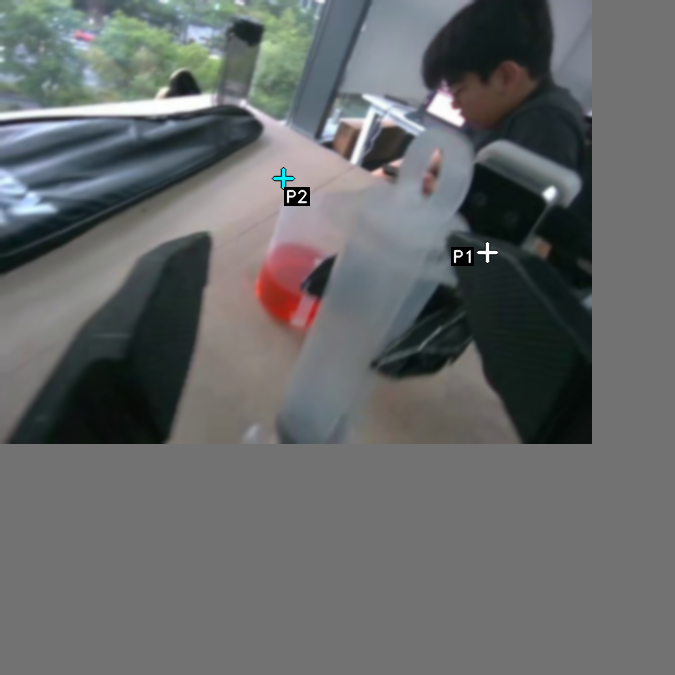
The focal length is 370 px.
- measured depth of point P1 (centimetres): 8.3
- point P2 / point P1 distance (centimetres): 51.9
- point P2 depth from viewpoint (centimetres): 59.2
